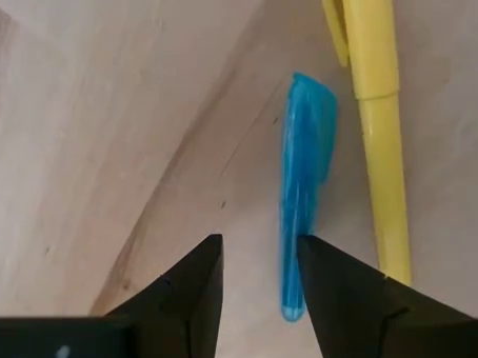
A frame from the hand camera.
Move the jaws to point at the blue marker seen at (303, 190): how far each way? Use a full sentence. Depth aside, aligning with the blue marker seen at (303, 190) needs a move of 1.3 cm right and 1.7 cm up.
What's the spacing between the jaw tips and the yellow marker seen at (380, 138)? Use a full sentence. Right now, the yellow marker seen at (380, 138) is 4.9 cm from the gripper tips.
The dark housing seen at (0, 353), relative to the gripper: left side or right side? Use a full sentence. Compared with the jaws, the dark housing seen at (0, 353) is off to the left.
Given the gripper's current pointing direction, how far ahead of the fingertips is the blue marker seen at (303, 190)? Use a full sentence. In the gripper's forward direction, the gap from the tips to the blue marker seen at (303, 190) measures 1.1 cm.
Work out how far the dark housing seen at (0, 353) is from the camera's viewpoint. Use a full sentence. From where the picture was taken, the dark housing seen at (0, 353) is about 3.6 cm away.
